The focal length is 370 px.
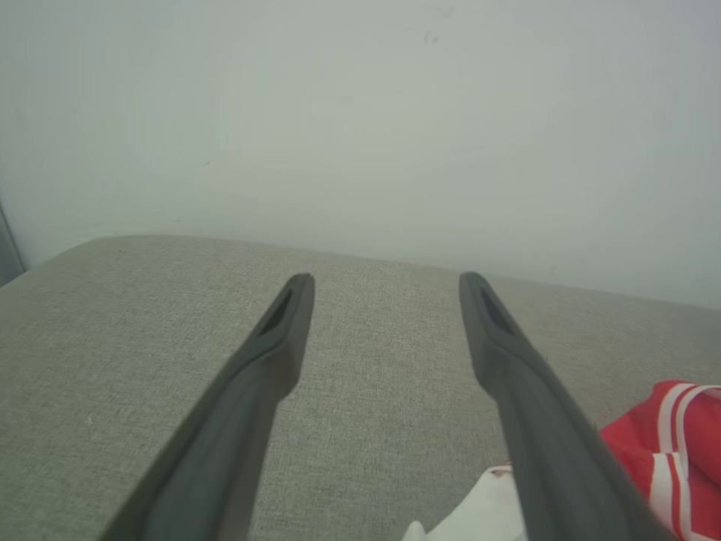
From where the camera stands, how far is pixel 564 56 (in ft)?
1.440

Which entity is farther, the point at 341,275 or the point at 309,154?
the point at 309,154

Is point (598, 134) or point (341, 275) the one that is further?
point (598, 134)

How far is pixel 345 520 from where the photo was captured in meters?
0.193

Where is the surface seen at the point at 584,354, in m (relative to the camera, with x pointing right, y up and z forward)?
(0.199, -0.075, 0.310)

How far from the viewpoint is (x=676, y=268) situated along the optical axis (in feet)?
1.824

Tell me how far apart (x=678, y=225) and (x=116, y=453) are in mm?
729

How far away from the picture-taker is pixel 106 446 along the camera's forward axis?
0.732ft

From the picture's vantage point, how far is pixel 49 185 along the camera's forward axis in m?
0.642

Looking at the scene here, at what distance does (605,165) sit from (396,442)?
0.500 m

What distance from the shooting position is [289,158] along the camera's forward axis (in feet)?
1.832

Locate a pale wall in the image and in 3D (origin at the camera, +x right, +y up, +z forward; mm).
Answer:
[402,113], at (57, 220, 502)

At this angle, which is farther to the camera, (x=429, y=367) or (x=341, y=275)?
(x=341, y=275)

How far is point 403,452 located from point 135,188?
0.607 m

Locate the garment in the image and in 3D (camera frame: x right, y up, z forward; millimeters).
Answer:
(710, 451), at (208, -109, 193)

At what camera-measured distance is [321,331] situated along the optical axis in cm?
31.6

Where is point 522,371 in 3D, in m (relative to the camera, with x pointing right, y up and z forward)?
(0.032, -0.020, 0.070)

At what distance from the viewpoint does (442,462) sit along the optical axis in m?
0.220

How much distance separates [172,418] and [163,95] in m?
0.484
